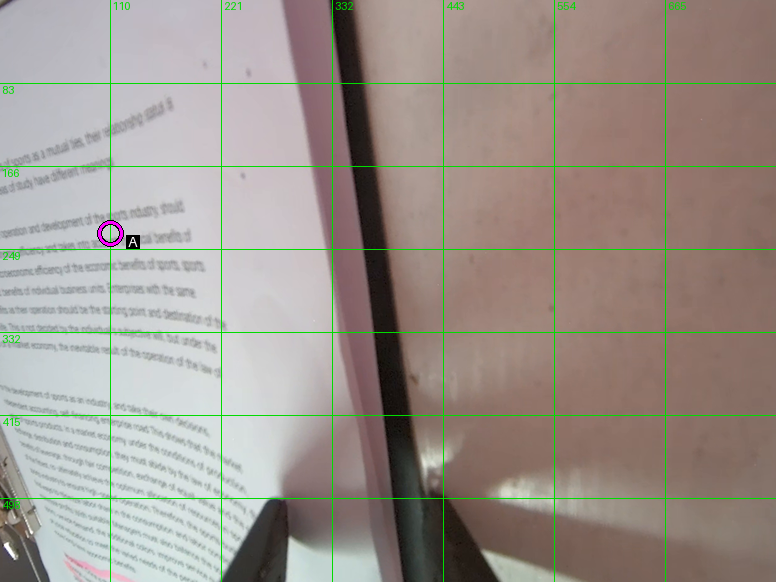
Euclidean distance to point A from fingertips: 3.4 inches
